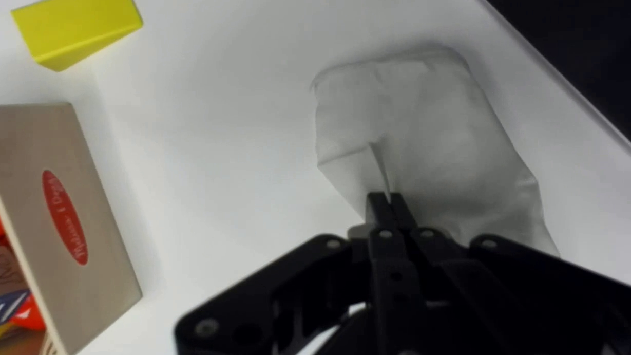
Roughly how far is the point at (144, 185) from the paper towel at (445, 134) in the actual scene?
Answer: From the point at (144, 185) to the paper towel at (445, 134) it is 7.0 in.
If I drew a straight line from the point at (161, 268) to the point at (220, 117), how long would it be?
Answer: The estimated distance from the point at (220, 117) to the point at (161, 268) is 4.3 in.
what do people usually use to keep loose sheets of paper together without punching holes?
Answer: A paper clip
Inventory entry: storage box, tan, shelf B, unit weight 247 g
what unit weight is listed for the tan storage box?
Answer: The listed unit weight is 247 g.
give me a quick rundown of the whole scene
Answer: A black gripper reaches in from the bottom over a thin, pale sheet lying on a white surface. A brown box with a red oval logo and some colorful contents is on the left, and a yellow block sits at the top left. The top right corner is dark, past the edge of the surface.
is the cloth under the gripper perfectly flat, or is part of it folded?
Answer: Part of it is folded over near the gripper tip.
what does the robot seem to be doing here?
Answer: Handling a thin white cloth
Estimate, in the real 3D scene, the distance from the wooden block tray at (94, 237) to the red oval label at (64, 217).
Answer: The Euclidean distance from the wooden block tray at (94, 237) to the red oval label at (64, 217) measures 0.9 in.
